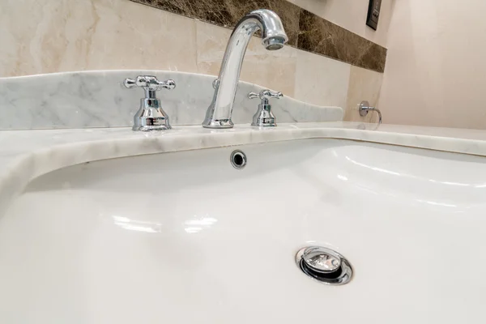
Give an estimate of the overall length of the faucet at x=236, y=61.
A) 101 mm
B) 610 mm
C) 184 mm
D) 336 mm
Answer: C)
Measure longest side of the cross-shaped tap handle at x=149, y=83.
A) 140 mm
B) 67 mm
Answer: B)
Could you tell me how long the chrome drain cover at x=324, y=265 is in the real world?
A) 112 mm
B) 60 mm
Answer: B)
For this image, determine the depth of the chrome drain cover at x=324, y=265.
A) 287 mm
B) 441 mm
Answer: A)
